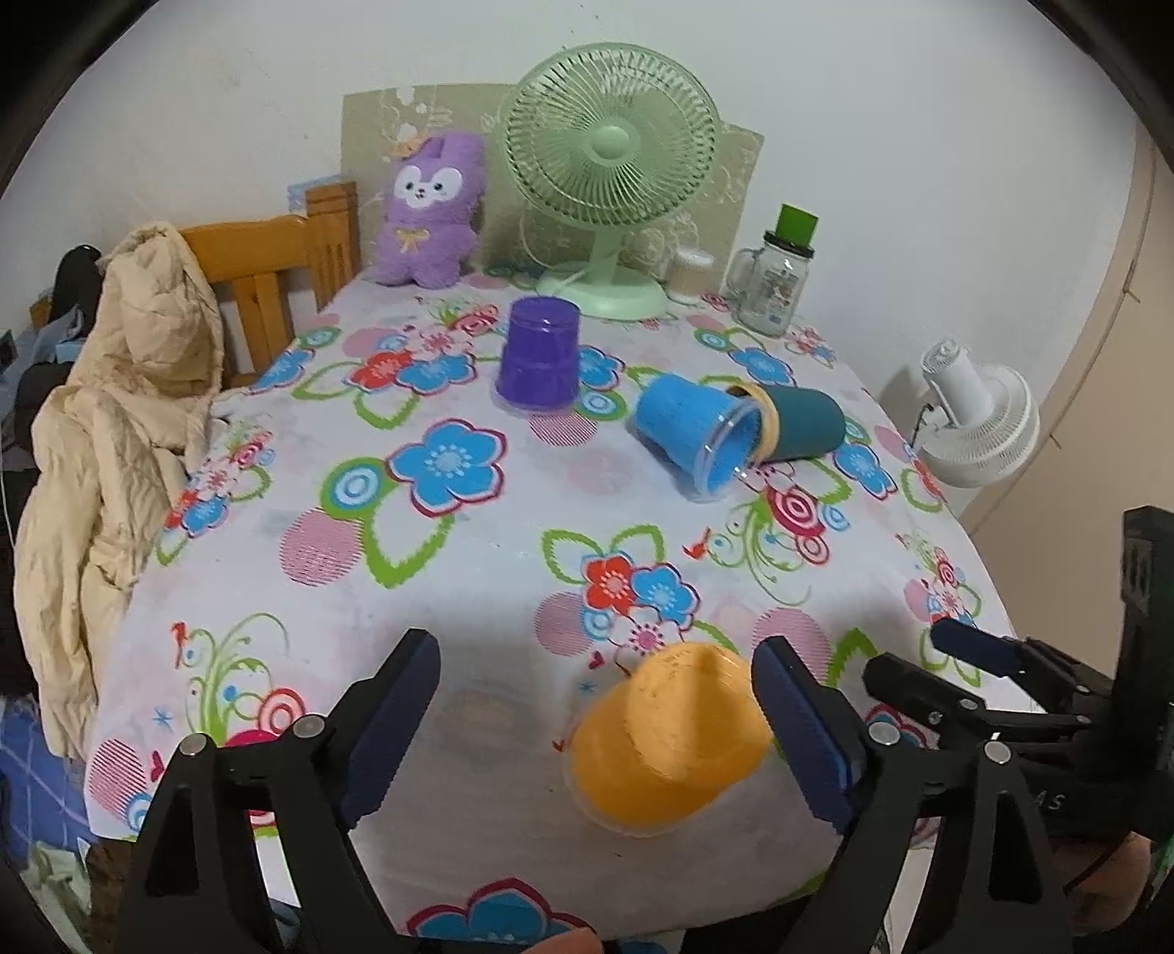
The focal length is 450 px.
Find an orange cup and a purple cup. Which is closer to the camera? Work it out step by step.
Orange cup: at (665, 742), depth ≈ 12.4 cm
Purple cup: at (540, 353), depth ≈ 31.3 cm
Comparison: 12.4 < 31.3
Closer to the camera: orange cup
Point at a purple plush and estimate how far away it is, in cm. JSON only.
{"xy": [430, 213], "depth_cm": 43.9}
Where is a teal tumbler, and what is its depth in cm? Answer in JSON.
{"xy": [804, 424], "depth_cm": 33.1}
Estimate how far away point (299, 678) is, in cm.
18.4
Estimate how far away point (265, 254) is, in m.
0.46
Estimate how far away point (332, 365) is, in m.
0.36
